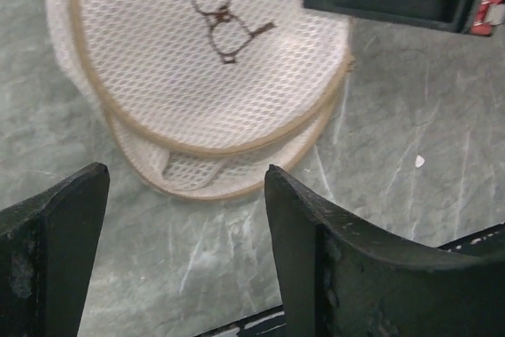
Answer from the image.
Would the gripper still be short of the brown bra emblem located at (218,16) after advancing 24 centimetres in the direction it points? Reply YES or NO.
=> NO.
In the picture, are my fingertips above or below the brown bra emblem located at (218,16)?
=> Below.
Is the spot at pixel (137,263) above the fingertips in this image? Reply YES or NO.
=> NO.
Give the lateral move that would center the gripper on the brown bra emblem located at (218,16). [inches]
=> 0.6 inches right.
